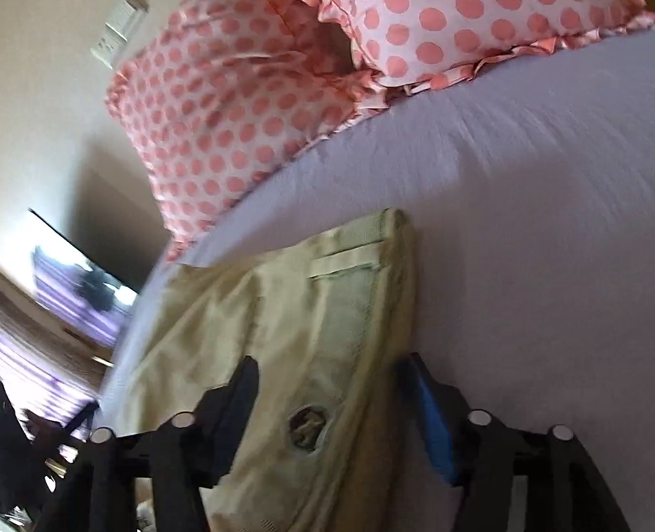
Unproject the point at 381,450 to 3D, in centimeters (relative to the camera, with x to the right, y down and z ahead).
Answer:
(2.1, 7.1, 10.0)

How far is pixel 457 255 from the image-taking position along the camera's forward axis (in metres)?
0.14

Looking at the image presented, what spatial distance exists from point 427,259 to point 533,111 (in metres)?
0.15

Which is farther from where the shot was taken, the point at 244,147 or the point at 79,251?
the point at 79,251

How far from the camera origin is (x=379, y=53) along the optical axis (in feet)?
0.96

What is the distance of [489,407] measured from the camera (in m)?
0.09

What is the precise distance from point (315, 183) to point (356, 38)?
0.23 metres

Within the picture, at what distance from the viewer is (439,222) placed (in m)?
0.17

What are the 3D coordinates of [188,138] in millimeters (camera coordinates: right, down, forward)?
(-238, -222, 445)

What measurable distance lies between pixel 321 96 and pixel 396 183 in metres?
0.24

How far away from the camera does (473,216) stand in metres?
0.15

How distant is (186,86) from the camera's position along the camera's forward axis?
409mm

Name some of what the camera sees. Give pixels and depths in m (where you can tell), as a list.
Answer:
- wall switch plate (120, 29)
- tan pants (292, 338)
- lilac bed sheet (550, 221): 0.116 m
- TV (79, 279)

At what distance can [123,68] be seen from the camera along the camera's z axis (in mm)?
453

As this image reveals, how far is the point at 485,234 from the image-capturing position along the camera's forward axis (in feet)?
0.46

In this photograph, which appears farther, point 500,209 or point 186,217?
point 186,217

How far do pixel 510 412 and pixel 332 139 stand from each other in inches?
14.34

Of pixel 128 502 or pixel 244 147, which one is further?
pixel 244 147
